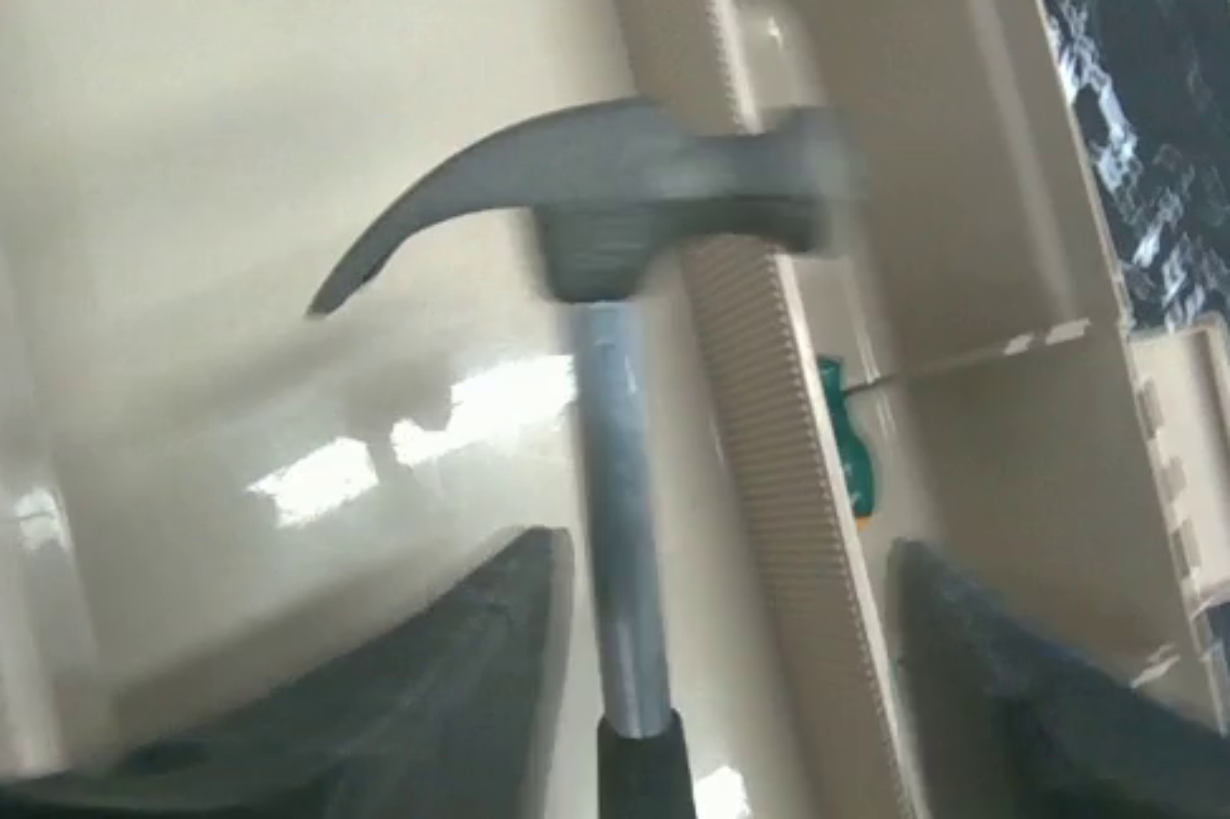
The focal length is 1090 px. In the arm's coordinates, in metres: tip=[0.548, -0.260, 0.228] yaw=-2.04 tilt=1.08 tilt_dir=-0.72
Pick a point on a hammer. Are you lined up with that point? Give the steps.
Hammer: at (633, 187)
Where the gripper would land if lowered vertically: (557, 567)
Error right in the picture ~ -0.023 m, ignoring height (the point only appears right of the landing spot because of the viewpoint)
Error up in the picture ~ 0.039 m
Picture right, in the arm's axes = (cos(yaw), sin(yaw)) = (cos(-2.04), sin(-2.04)) = (-0.452, -0.892)
Picture up, in the arm's axes = (-sin(yaw), cos(yaw)) = (0.892, -0.452)
Move = error right * picture right + error up * picture up = -0.023 * (-0.452, -0.892) + 0.039 * (0.892, -0.452) = (0.045, 0.003) m
Target = tip + move = (0.548, -0.260) + (0.045, 0.003) = (0.593, -0.257) m
Length of the move = sqrt(0.045**2 + 0.003**2) = 0.045 m
Lined up (within 0.02 m)? 0.045 >= 0.02, so no
